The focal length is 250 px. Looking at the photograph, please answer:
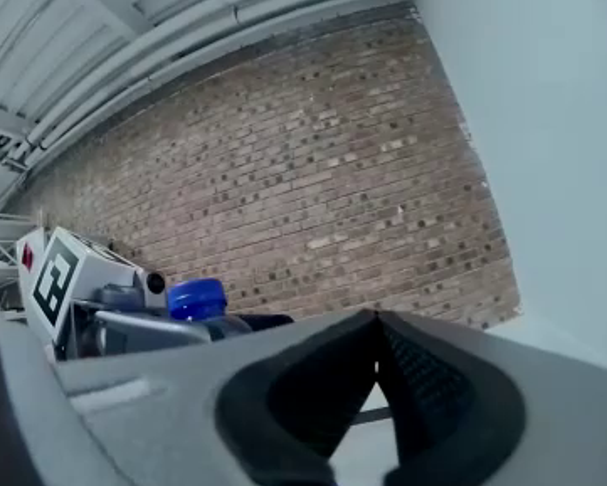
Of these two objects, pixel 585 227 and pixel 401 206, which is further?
pixel 401 206

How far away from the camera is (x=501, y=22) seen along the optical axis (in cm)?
50.1

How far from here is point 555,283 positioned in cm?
74.5

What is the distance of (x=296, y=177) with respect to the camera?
1440mm

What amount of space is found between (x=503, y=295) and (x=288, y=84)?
181.4 centimetres

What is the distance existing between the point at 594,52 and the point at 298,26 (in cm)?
176.9

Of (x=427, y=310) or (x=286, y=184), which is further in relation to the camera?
(x=286, y=184)

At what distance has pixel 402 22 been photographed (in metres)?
1.174

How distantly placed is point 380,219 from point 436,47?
3.756 feet

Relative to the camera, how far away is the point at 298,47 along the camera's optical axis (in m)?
1.405

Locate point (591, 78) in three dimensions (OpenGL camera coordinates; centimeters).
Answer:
(70.5, 38.7, -27.7)

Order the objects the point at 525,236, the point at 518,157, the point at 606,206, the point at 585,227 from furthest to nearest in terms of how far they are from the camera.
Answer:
the point at 525,236, the point at 518,157, the point at 585,227, the point at 606,206

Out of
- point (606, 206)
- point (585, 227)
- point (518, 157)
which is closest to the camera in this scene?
point (606, 206)

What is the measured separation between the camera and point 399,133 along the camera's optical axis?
1.243 m

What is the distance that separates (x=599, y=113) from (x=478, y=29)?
698mm

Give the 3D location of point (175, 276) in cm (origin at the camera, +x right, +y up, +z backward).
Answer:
(-84.3, -23.8, -172.3)

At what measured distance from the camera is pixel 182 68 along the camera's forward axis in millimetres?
1632

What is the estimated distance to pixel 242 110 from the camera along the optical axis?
153.3 centimetres

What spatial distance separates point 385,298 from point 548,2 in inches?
56.97

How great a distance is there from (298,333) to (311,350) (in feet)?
0.044

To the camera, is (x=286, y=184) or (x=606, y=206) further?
(x=286, y=184)

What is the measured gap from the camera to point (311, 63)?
4.525 feet

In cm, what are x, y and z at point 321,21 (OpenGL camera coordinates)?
(3.2, 150.5, -134.9)
